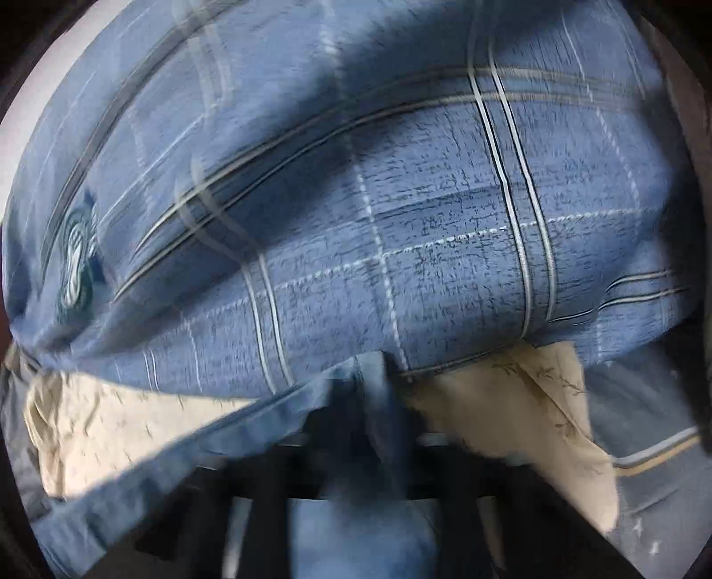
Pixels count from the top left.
- how far the surface at 358,240 from the surface at 266,190
A: 2.0in B: 1.1in
- A
- depth from camera for the surface at 285,91
A: 3.1in B: 1.4in
- A
- Is the surface at 358,240 more remote from the camera than the surface at 207,181?
A: Yes B: No
- A
